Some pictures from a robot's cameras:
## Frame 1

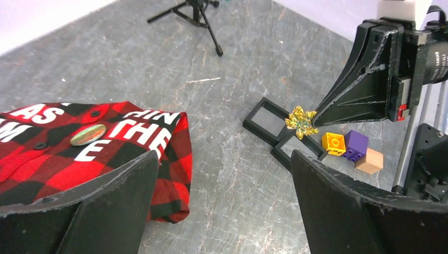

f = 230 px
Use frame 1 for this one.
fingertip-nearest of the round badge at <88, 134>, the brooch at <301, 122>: the brooch
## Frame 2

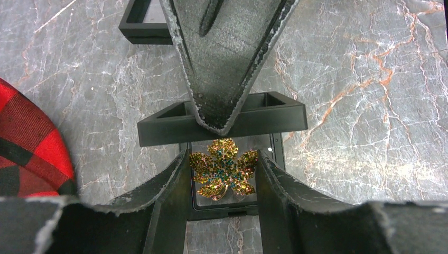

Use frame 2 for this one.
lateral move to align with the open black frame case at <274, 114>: 20 mm to the right
